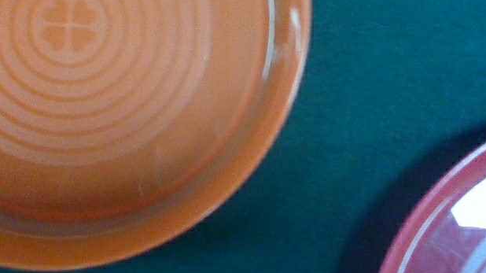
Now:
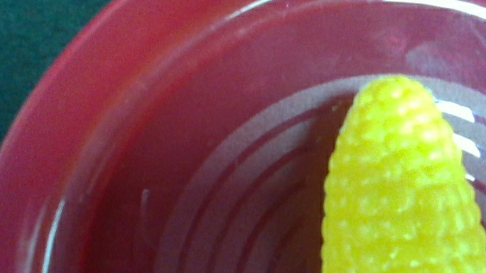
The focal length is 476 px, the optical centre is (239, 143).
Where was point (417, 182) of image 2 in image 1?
out of view
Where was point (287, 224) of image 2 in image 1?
out of view
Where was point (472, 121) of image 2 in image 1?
out of view
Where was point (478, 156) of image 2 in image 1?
out of view
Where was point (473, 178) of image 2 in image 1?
out of view
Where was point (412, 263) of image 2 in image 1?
out of view
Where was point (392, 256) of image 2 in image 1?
out of view
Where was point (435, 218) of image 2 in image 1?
out of view
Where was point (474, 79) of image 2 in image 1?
out of view
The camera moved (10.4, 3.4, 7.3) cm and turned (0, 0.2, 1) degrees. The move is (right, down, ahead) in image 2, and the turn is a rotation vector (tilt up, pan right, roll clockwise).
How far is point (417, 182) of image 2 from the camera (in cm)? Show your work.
Same point in image 1: out of view, so can't triangulate
Depth by eye ≈ 9.0 cm
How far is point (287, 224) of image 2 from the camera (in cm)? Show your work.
Same point in image 1: out of view, so can't triangulate
Depth by eye ≈ 11.7 cm
